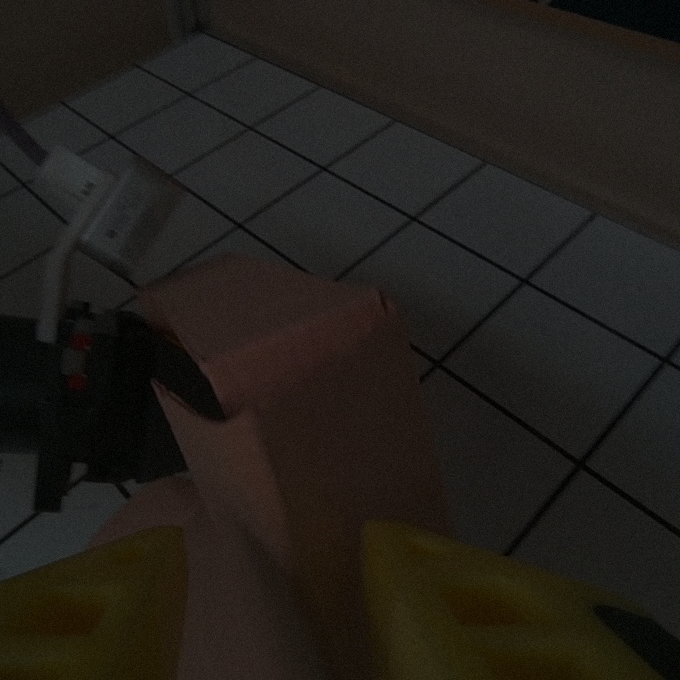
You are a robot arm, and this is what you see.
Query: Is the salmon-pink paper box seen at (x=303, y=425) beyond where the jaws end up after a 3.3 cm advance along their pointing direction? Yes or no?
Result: no
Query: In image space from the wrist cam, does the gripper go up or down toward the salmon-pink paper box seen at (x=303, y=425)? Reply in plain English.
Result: Up in the wrist-cam view.
